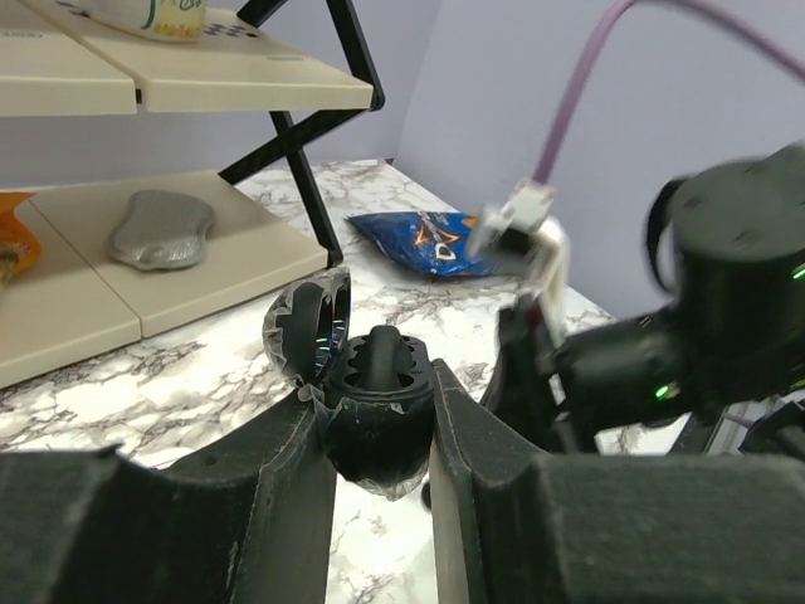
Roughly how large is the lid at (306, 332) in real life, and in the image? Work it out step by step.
Real size ≈ 2.2 cm
Opposite edges: (306, 278), (306, 383)
Size in the image = 383 − 278 = 105 px
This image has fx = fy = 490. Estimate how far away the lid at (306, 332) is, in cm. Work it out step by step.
Distance = focal length × real size ÷ size in the image = 490 × 2.2 ÷ 105 = 10.3 cm
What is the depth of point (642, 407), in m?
0.24
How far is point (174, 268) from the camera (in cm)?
50.0
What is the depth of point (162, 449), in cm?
37.5
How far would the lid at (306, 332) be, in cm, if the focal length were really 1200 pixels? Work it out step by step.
Distance = focal length × real size ÷ size in the image = 1200 × 2.2 ÷ 105 = 25.1 cm
